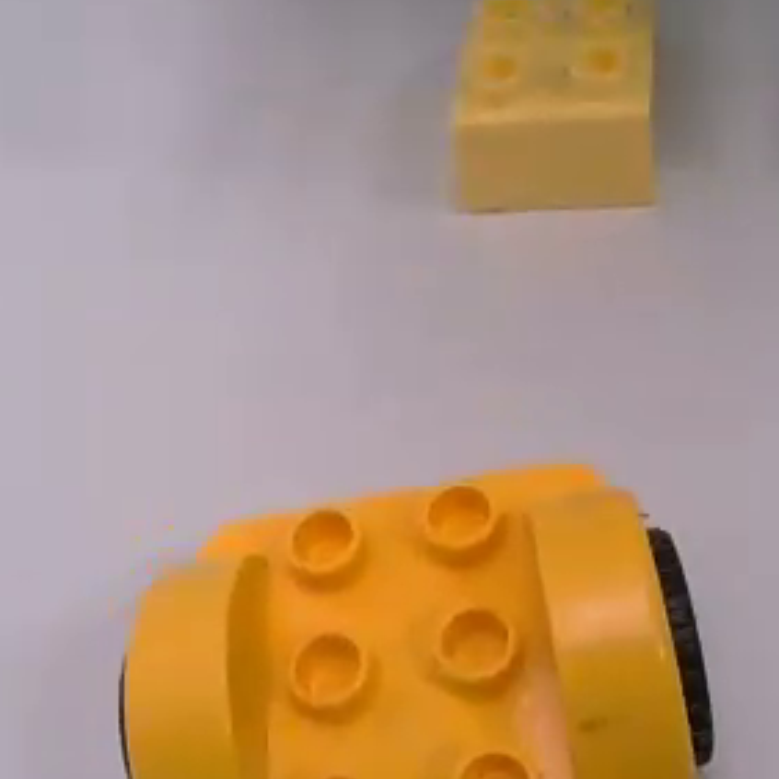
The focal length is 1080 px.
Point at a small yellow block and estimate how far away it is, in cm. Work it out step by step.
Location: (553, 111)
Opposite edges: (454, 99), (650, 99)
Apparent size = 650 - 454 = 196 px
Actual size: about 3.1 cm
Distance = focal length * actual size / apparent size = 1080 * 3.1 / 196 = 17.1 cm
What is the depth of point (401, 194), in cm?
19.4
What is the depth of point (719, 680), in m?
0.133
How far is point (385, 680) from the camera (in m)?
0.118
